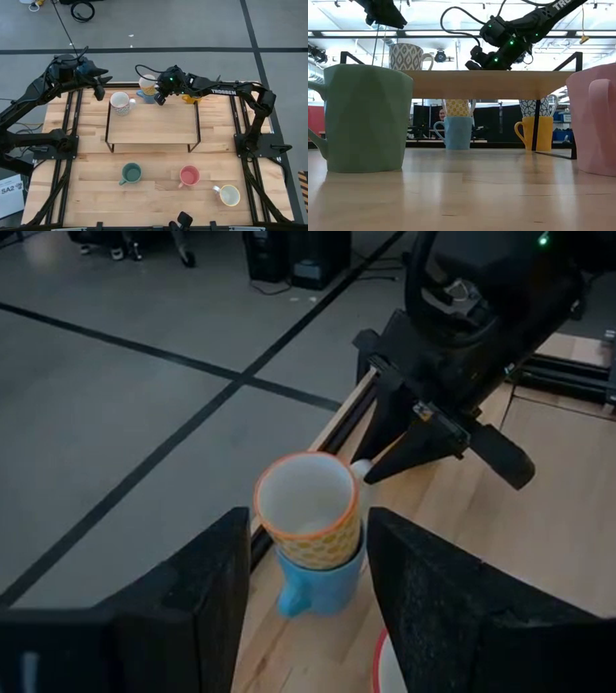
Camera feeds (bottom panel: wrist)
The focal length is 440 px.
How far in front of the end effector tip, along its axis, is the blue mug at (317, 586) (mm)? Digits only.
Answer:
233
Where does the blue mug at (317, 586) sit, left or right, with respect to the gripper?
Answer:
right
